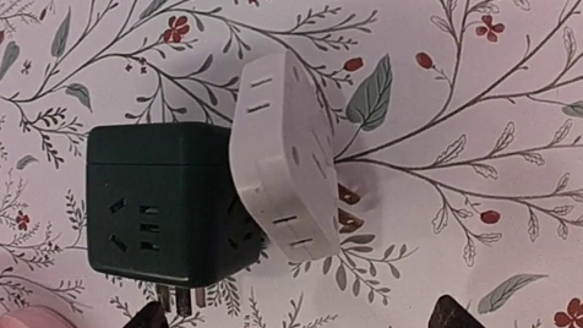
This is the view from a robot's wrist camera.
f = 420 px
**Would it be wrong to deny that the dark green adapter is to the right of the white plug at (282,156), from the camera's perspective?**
no

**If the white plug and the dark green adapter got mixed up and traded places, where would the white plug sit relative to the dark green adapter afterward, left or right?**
left

